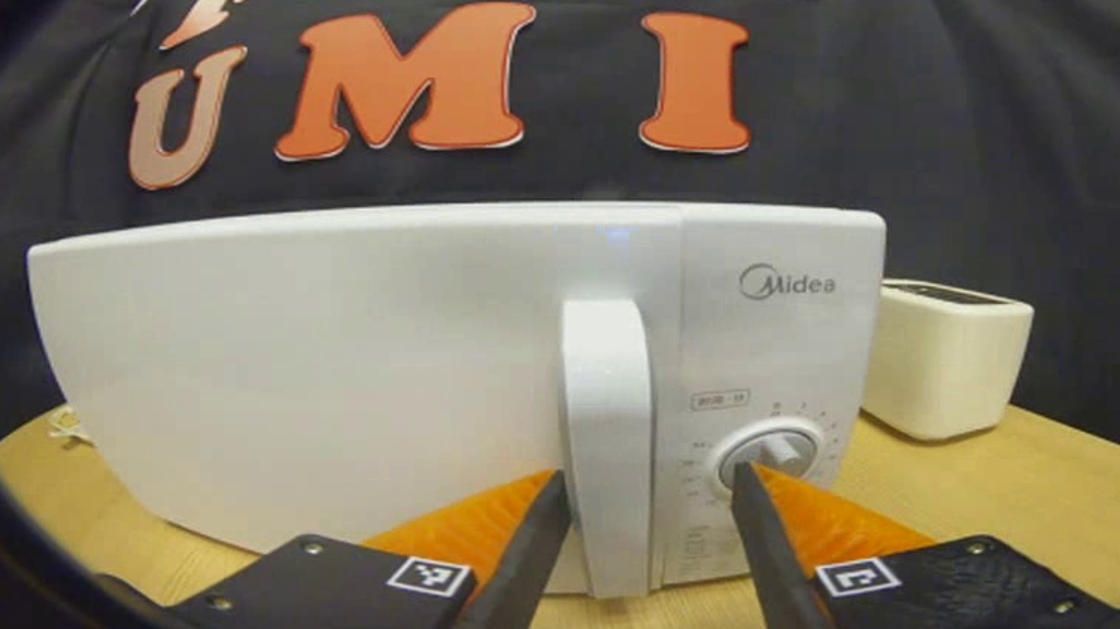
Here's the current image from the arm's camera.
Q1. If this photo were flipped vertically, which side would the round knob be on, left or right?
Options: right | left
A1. right

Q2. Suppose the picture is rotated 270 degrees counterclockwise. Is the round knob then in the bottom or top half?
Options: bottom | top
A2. bottom

